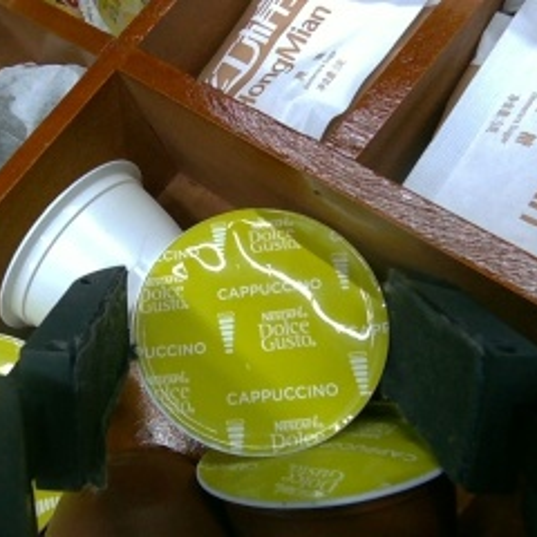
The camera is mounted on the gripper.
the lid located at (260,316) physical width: 4 centimetres.
